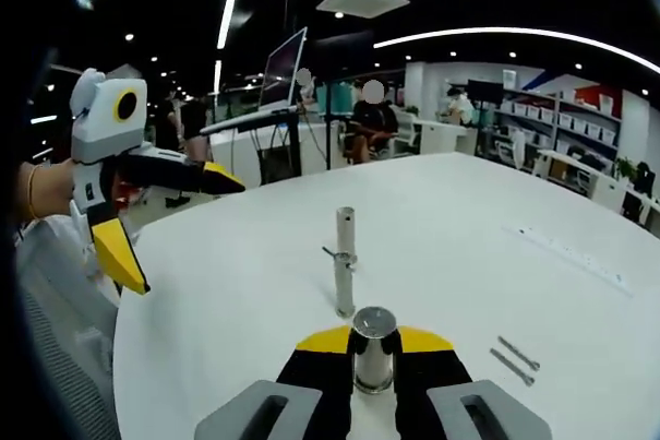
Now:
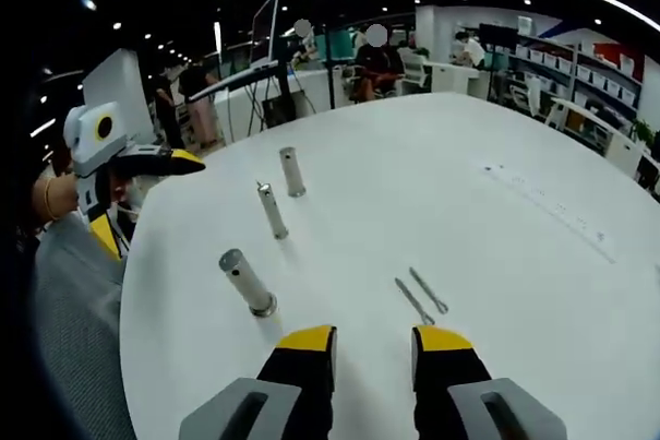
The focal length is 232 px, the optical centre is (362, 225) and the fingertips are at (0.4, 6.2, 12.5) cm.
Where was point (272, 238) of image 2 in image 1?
[332, 313]
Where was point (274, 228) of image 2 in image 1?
[339, 303]
